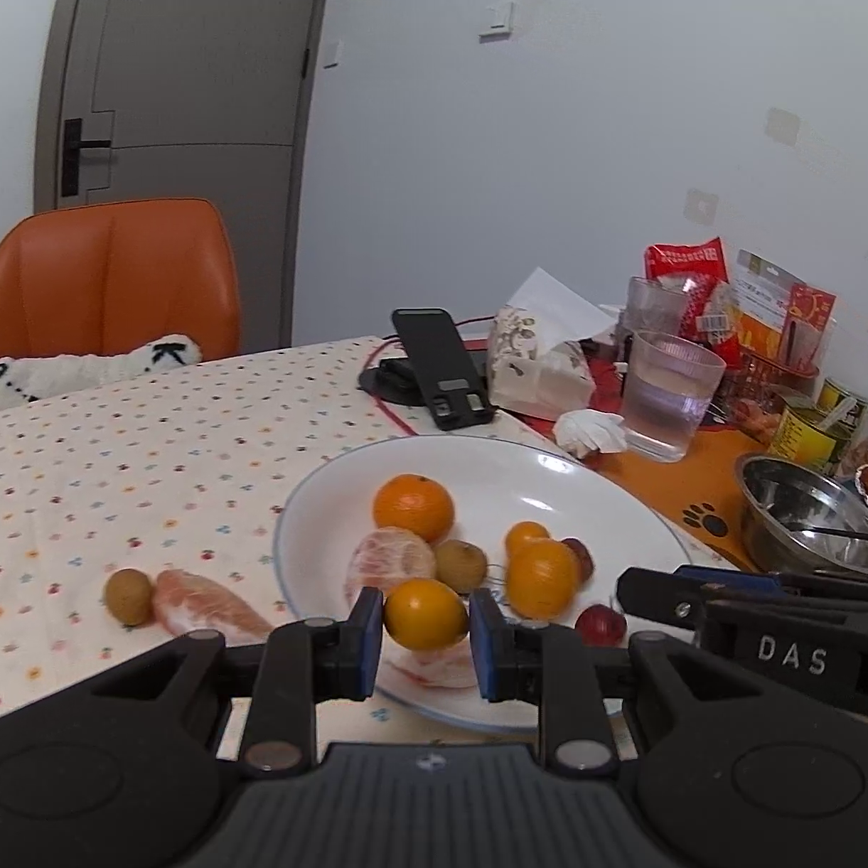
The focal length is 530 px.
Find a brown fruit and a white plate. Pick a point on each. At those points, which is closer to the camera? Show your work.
Brown fruit: at (461, 566), depth ~ 24.7 cm
White plate: at (613, 491), depth ~ 30.4 cm
Comparison: 24.7 < 30.4
Answer: brown fruit
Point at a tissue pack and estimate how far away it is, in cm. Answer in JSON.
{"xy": [538, 363], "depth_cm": 44.3}
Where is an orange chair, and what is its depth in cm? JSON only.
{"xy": [101, 278], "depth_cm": 64.5}
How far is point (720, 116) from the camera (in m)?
0.59
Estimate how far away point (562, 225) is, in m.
0.90
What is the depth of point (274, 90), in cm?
132.3
